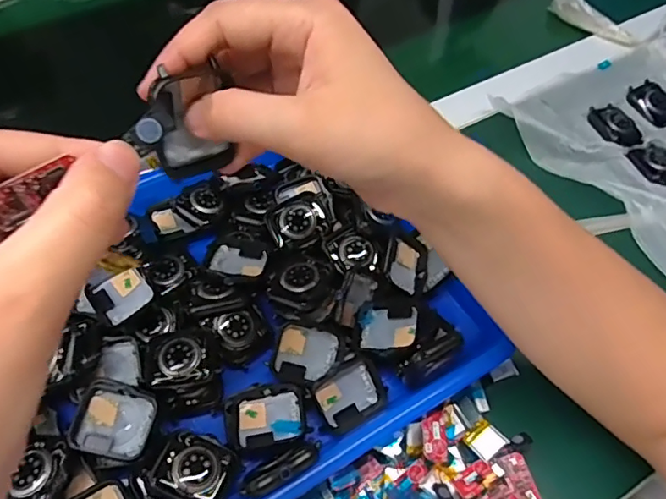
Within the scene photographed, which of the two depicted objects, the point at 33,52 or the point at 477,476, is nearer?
the point at 477,476

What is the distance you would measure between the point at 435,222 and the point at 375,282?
122 mm

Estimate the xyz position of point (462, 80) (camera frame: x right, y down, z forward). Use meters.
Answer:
(0.247, -0.322, 1.032)

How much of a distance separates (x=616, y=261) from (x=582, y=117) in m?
0.26

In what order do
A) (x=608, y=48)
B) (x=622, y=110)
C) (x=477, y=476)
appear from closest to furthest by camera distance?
(x=477, y=476), (x=622, y=110), (x=608, y=48)

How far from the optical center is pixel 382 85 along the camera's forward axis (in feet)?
0.69

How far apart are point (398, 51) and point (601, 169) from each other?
2.319 feet

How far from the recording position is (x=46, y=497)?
273 mm

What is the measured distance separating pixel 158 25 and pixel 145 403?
0.84 metres

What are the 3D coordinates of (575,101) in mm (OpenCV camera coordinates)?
(219, -134, 490)

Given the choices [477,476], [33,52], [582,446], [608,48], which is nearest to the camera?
[477,476]

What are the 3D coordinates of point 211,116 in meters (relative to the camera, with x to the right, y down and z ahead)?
(-0.045, -0.050, 0.199)

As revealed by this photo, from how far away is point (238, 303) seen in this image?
33.9 cm

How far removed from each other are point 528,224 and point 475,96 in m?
0.30

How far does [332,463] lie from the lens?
304mm

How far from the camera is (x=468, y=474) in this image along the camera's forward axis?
30.8 cm

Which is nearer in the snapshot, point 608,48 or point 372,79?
point 372,79

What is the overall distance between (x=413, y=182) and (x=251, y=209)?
0.20 meters

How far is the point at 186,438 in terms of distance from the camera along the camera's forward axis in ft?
0.95

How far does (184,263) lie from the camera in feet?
1.20

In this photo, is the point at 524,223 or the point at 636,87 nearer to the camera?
the point at 524,223

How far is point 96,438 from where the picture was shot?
28.8 cm

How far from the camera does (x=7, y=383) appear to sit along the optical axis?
0.400 ft
